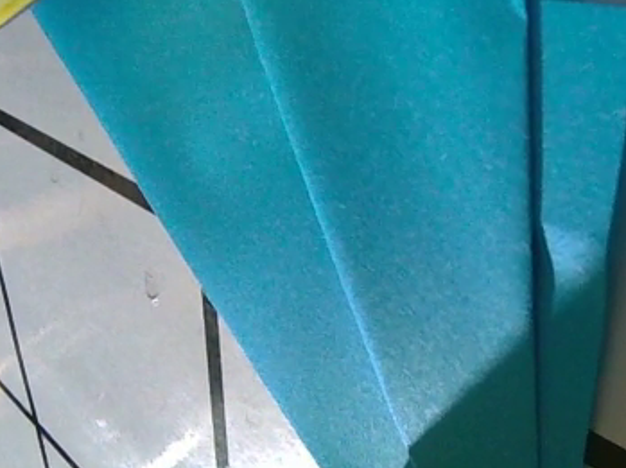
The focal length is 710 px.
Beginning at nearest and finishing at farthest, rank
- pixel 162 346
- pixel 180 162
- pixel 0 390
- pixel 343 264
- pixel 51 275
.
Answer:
pixel 343 264
pixel 180 162
pixel 162 346
pixel 51 275
pixel 0 390

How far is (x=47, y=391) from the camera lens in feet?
0.649

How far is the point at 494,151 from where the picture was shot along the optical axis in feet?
0.201

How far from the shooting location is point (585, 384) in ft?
0.205

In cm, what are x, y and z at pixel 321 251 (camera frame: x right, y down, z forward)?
(0.1, 0.2, 8.5)

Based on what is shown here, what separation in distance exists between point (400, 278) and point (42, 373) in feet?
0.491

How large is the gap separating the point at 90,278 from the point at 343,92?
0.092 meters

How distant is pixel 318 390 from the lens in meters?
0.094

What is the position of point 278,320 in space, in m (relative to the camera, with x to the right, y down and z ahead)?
(-0.004, 0.012, 0.095)

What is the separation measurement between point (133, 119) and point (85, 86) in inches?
0.55

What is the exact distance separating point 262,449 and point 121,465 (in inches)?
2.78

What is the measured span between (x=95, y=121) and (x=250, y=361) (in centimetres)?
4.9

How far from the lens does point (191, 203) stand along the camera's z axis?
0.333 ft

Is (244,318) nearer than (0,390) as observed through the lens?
Yes

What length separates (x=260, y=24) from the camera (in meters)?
0.077

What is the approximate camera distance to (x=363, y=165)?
0.073 meters

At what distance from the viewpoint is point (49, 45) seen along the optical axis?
5.01 inches

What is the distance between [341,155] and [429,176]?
1.1cm

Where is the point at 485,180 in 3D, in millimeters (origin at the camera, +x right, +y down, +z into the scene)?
(15, -5, 63)

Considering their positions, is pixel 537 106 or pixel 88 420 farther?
pixel 88 420

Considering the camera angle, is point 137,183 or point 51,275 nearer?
point 137,183

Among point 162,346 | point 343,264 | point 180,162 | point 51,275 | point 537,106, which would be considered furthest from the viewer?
point 51,275

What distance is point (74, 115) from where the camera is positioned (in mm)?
128
